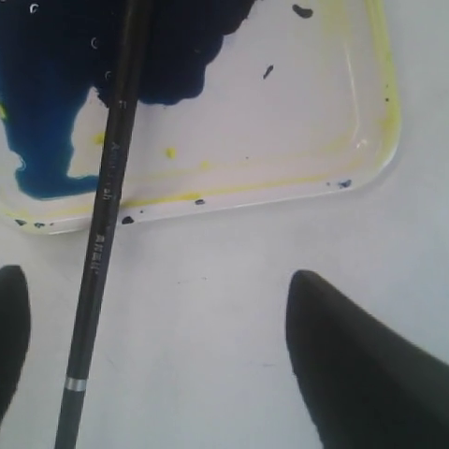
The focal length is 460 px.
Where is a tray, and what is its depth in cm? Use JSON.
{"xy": [234, 182], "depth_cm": 22.8}
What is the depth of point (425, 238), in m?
0.226
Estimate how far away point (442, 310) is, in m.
0.223
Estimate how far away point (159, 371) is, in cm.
22.2
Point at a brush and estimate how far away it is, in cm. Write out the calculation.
Location: (98, 234)
Opposite edges: (91, 222), (115, 226)
Span in the image = √((115 − 91)² + (226 − 222)²) = 24 px
Actual span ≈ 1.2 cm
Distance from the camera = focal length × actual span / span in the image = 460 × 1.2 / 24 = 23.0 cm
